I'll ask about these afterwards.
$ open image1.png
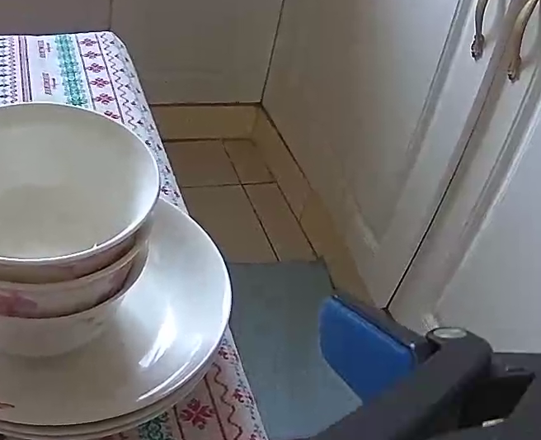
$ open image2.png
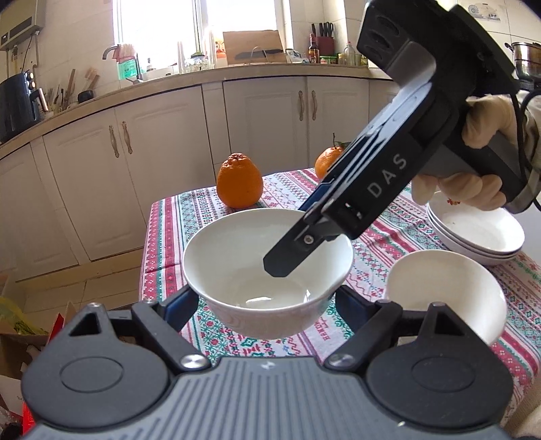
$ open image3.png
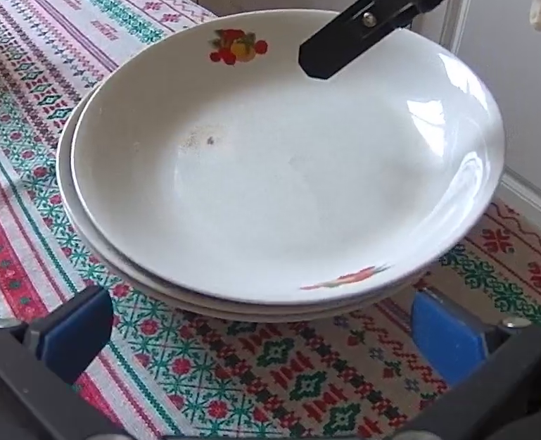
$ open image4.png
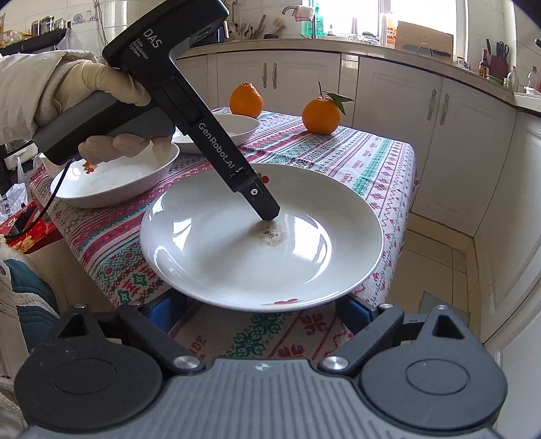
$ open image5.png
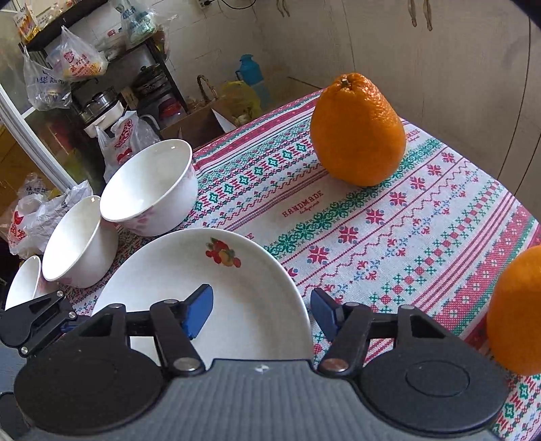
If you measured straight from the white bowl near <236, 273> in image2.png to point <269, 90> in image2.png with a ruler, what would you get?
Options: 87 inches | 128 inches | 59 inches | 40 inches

40 inches

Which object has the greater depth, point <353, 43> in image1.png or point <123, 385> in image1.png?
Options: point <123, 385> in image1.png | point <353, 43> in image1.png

point <353, 43> in image1.png

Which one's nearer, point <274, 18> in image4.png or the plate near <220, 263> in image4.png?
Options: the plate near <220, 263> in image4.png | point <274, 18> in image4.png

the plate near <220, 263> in image4.png

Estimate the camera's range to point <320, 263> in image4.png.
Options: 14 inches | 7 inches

7 inches

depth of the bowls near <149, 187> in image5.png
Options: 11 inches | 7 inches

11 inches

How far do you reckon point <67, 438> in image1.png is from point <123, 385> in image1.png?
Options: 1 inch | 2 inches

2 inches

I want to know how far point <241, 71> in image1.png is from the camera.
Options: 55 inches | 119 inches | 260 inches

55 inches

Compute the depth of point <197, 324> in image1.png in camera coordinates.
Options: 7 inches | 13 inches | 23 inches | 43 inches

13 inches

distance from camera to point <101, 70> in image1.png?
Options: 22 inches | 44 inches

22 inches

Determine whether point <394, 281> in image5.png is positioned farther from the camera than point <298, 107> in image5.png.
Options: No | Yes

No

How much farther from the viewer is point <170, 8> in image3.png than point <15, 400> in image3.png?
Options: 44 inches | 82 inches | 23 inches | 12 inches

12 inches

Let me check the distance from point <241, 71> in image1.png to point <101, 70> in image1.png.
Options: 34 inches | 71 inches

34 inches

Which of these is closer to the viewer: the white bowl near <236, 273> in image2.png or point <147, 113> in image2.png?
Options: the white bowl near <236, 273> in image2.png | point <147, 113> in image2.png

the white bowl near <236, 273> in image2.png

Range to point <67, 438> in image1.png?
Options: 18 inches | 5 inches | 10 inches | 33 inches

10 inches

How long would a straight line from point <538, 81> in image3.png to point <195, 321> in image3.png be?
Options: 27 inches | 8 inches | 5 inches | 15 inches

27 inches

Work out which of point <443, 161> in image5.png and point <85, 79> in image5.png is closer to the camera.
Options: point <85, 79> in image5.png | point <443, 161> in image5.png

point <443, 161> in image5.png

